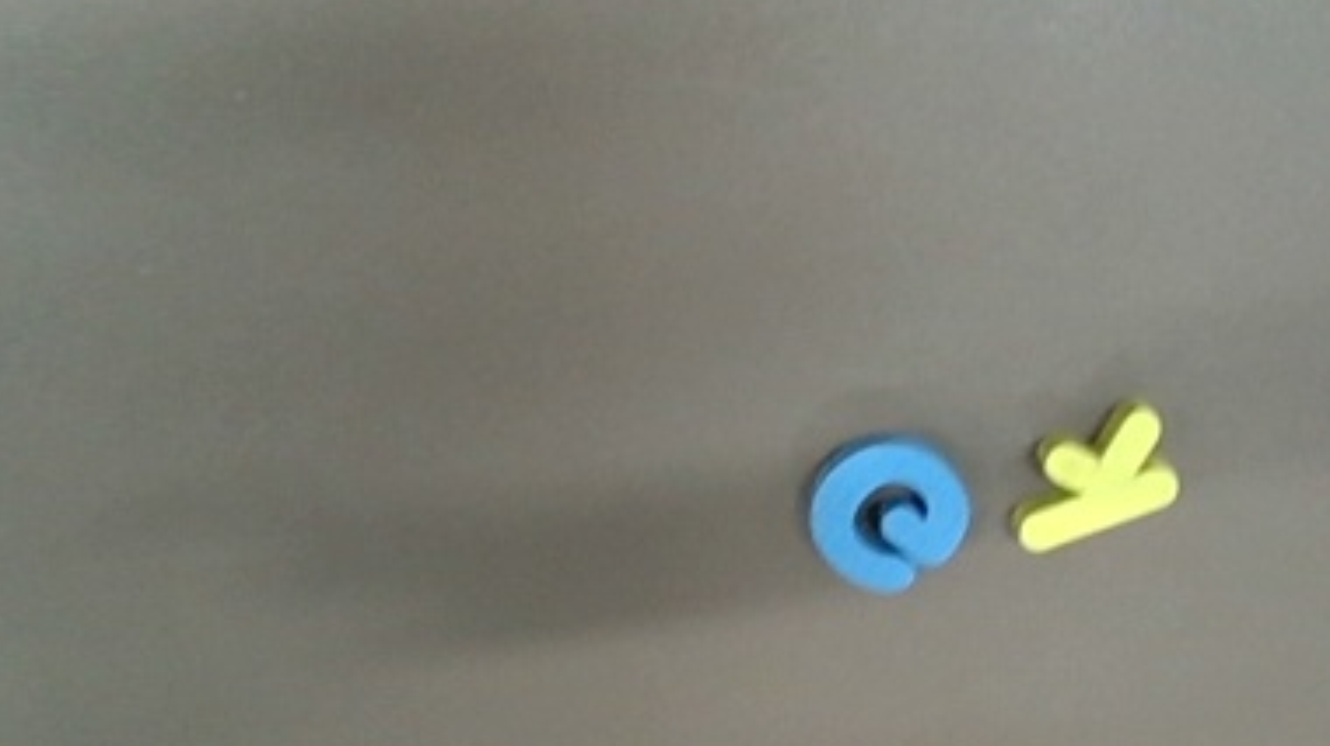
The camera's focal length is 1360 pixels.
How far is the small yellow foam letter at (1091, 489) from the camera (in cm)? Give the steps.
Actual size ≈ 2.0 cm
Edge pixels: (1074, 440), (1106, 529)
Size in pixels = √((1106 - 1074)² + (529 - 440)²) = 95 px
Depth = focal length · actual size / size in pixels = 1360 · 2.0 / 95 = 28.6 cm
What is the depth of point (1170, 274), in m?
0.27
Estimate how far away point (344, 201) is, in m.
0.26
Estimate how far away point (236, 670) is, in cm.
29.4
